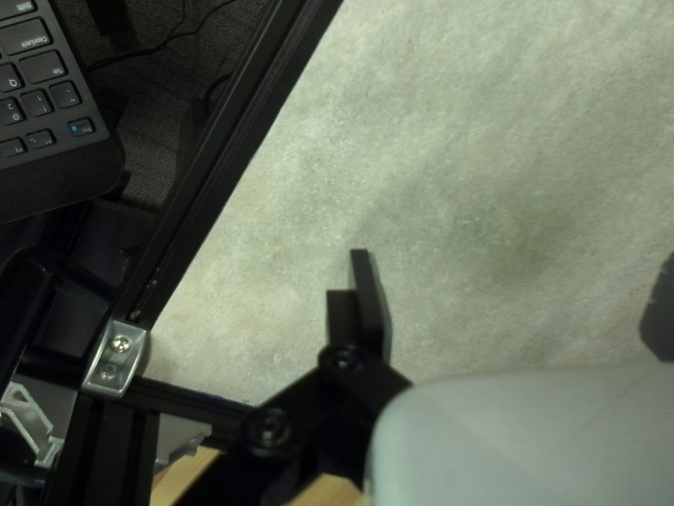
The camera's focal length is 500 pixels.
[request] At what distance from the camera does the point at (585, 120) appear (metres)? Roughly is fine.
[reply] 0.23 metres
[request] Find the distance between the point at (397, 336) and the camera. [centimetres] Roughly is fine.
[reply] 28 centimetres
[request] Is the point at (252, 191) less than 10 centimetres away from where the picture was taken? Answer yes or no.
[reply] No
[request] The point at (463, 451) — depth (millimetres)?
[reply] 71 millimetres
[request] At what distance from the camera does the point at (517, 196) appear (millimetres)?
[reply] 245 millimetres
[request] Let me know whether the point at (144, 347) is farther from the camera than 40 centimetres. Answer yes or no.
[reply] No
